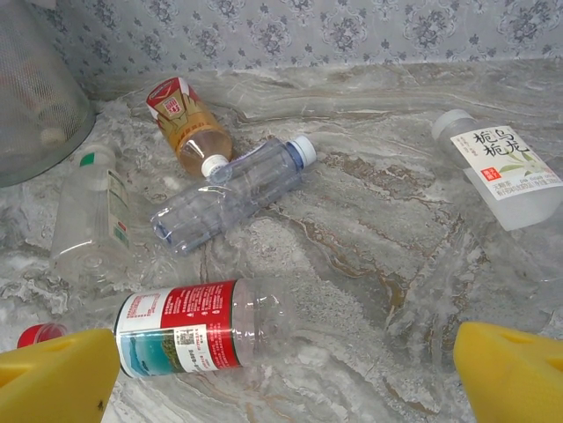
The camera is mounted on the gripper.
Operator: Would the test x > width / 2 evaluate to true for the orange-red square?
Robot: yes
Operator: In a copy of this image mirrored top-to-bottom, is the plastic bottle @ (230, 323) to the right or left of the orange-red square?
Robot: left
Operator: If the image is covered over from the bottom upward, is the plastic bottle @ (230, 323) hidden before the orange-red square?
Robot: yes
